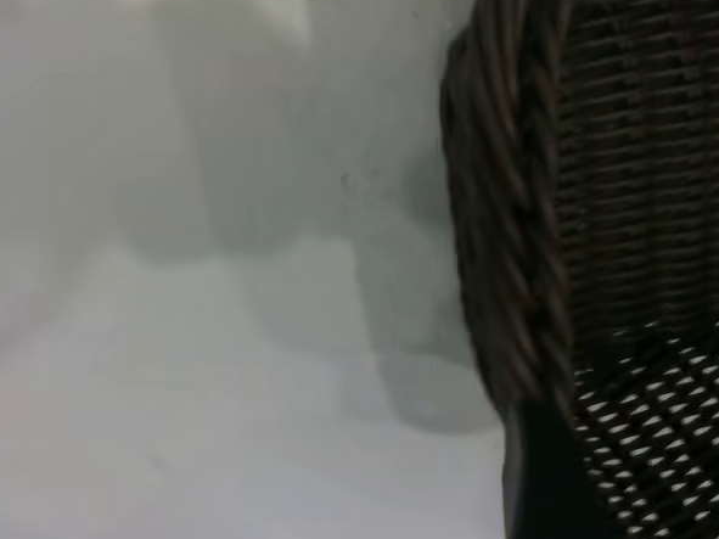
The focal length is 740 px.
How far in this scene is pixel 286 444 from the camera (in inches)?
10.95

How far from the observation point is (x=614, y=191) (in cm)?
26.1

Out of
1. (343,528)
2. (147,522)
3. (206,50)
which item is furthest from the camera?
(343,528)

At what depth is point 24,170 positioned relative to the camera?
216mm

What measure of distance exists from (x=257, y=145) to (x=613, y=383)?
16.3 cm

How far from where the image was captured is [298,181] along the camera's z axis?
240 mm

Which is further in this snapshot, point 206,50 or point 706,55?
point 706,55

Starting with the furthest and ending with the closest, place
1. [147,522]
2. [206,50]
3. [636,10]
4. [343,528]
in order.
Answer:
[343,528], [147,522], [636,10], [206,50]

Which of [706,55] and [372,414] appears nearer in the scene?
[706,55]

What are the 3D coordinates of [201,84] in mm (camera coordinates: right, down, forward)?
(-46, -54, 221)

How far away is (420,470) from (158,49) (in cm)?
18.8

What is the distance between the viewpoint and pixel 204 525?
11.07 inches

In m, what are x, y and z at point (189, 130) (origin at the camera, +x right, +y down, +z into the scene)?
(-0.051, -0.041, 0.224)

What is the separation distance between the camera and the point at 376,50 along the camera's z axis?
232 mm

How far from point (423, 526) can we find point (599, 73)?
0.634 ft

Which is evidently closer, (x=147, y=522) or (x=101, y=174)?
(x=101, y=174)

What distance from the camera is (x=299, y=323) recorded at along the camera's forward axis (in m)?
0.260

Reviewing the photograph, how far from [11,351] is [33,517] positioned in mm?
65

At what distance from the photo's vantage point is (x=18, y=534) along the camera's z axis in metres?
0.259

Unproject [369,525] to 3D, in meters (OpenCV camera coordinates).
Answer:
(0.004, 0.105, 0.306)

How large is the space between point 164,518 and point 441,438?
0.360 ft

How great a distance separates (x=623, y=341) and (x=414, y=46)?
137mm

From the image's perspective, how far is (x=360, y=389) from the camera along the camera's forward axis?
279 mm
